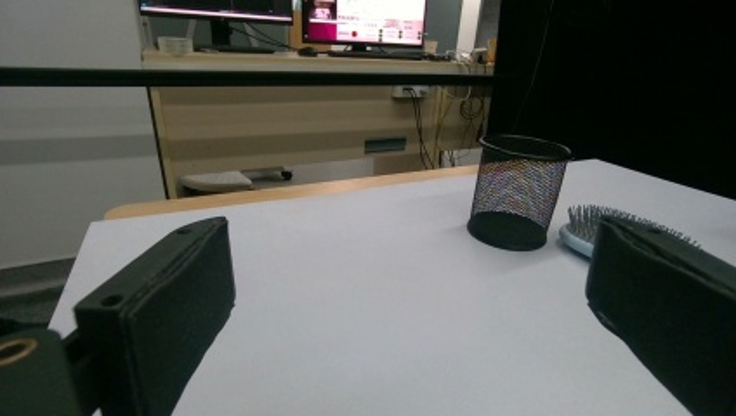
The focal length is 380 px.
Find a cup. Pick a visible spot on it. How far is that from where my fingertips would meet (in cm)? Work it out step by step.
Where the fingertips would meet: at (400, 233), depth ≈ 11.4 cm
Cup: at (523, 167), depth ≈ 34.2 cm
Forward = object depth − fingertip depth = 34.2 − 11.4 = 22.8 cm
Right of the fingertips ≈ 13.1 cm
Down from the fingertips ≈ -4.5 cm
Distance = √(forward² + right² + down²) = √(22.8² + 13.1² + (-4.5)²) = 26.7 cm
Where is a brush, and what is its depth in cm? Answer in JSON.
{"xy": [578, 231], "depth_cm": 39.2}
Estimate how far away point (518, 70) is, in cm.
147.0
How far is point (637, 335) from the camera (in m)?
0.075
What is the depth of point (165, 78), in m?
0.973
